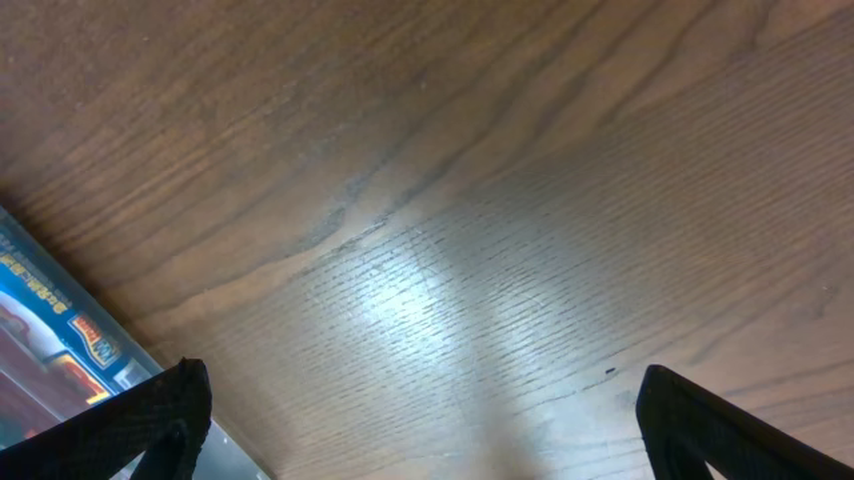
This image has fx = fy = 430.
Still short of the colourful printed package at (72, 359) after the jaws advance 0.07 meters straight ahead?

yep

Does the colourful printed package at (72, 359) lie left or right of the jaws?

left

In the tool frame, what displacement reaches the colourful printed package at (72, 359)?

0.199 meters left, 0.092 meters down, 0.119 meters forward

